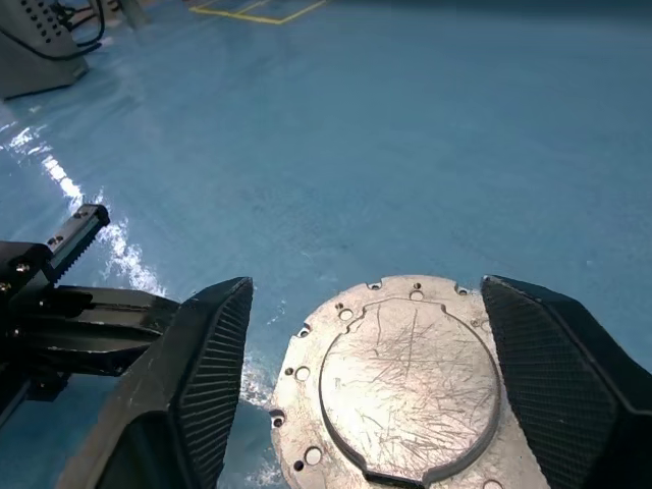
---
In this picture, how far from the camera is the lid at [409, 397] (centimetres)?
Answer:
12.3 cm
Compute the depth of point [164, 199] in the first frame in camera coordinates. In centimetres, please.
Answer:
31.9 cm
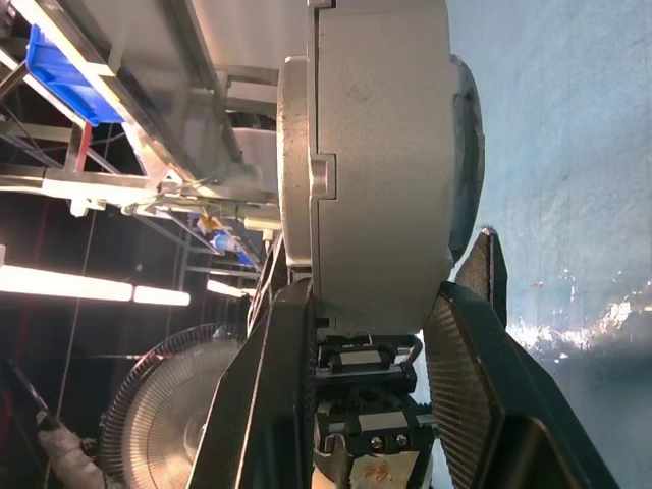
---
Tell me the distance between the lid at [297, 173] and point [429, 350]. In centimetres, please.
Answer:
4.8 cm
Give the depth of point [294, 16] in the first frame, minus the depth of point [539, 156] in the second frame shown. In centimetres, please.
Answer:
39.8 cm
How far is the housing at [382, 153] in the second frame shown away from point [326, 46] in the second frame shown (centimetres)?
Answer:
2.4 cm
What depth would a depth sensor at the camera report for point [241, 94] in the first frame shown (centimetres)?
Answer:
45.0 cm
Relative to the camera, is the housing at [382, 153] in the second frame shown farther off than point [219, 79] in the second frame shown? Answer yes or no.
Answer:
No
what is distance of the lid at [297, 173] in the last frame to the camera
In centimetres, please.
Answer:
8.3 cm
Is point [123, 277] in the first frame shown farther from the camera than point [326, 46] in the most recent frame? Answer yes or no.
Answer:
Yes
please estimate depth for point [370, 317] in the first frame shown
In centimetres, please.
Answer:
15.1 cm
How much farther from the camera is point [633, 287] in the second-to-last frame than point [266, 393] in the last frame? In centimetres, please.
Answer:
13.5 cm
